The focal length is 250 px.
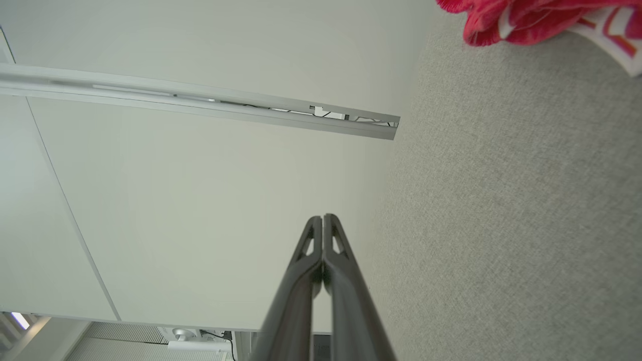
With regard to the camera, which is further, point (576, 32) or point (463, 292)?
point (463, 292)

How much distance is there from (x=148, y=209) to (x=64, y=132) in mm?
272

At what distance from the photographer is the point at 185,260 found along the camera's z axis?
806 mm

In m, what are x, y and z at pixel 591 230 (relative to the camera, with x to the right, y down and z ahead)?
(0.128, 0.025, 0.109)

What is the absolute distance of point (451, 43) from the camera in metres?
0.25

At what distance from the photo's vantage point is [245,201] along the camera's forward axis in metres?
0.71

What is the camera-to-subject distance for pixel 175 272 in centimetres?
83.1

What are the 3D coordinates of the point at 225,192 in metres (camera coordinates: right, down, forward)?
(-0.264, 0.040, 0.693)

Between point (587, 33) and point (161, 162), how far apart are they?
0.76 metres

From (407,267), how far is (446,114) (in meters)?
0.17

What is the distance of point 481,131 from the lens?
0.19 metres

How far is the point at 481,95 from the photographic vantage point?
194 millimetres

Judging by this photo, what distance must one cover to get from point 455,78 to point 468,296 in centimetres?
19.3

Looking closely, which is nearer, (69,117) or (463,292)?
(463,292)

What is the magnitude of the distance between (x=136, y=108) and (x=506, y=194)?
707 mm

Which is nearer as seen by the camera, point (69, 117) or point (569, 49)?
point (569, 49)

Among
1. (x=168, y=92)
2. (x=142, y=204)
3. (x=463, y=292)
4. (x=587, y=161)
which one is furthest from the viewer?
(x=142, y=204)

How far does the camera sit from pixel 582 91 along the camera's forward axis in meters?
0.12

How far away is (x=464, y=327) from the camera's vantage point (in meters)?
0.18

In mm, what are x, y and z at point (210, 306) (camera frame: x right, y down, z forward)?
(-411, 488, 925)

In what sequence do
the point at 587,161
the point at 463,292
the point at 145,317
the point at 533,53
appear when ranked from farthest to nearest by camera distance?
the point at 145,317, the point at 463,292, the point at 533,53, the point at 587,161

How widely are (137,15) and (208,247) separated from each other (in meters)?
0.63

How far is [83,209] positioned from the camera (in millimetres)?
692
